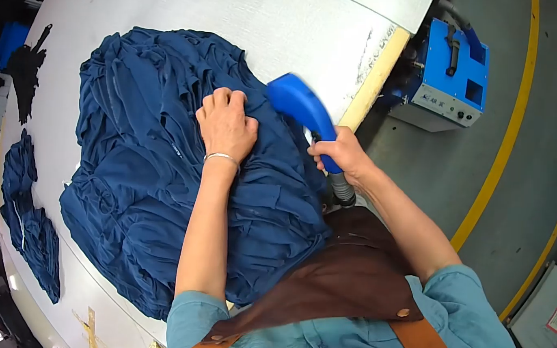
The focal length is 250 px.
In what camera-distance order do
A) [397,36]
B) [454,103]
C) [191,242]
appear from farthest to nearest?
[454,103] > [397,36] > [191,242]

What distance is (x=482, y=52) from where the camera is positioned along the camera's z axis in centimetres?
59.8

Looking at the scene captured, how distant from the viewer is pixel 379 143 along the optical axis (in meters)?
1.200

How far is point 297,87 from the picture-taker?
0.389 metres

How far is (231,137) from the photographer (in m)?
0.377

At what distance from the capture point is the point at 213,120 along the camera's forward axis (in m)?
0.381

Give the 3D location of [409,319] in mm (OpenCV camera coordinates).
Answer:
(131, 146, 193)

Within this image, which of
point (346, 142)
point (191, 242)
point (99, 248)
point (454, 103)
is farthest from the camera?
point (454, 103)

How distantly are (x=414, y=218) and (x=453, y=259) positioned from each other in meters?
0.104

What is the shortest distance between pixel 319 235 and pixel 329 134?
7.85 inches

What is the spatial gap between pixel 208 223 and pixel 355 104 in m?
0.360

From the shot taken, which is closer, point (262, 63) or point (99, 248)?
point (262, 63)

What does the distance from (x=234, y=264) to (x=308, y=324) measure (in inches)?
8.28

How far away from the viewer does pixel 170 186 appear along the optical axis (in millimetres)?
446

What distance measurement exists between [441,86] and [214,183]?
0.764 m

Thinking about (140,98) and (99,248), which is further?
(99,248)

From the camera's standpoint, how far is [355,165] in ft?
1.249

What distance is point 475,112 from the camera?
65.8cm

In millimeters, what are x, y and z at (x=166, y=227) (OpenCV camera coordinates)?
(-237, 115, 484)

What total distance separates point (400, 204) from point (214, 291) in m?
0.314

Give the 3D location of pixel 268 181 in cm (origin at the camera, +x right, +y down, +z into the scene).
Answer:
(-1.7, 1.3, 42.0)

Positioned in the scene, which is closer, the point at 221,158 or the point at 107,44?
the point at 221,158

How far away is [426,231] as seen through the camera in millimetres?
335
